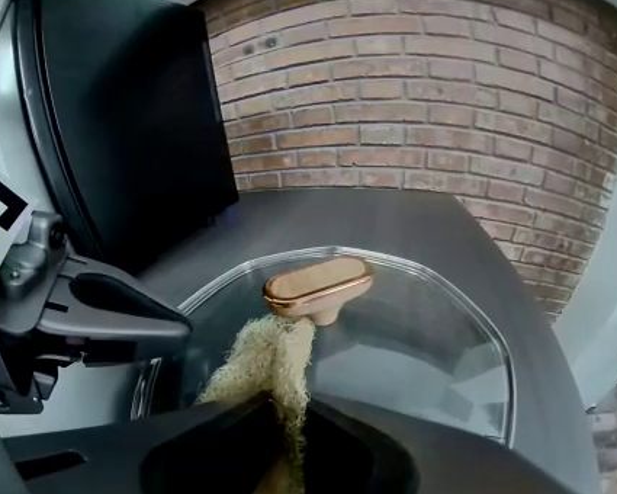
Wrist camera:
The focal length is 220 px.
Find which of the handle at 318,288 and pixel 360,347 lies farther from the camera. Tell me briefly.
Pixel 360,347 is farther.
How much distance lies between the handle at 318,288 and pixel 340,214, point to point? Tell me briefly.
Best guess: 0.346 metres.
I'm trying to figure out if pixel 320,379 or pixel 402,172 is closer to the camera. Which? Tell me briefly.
Closer: pixel 320,379
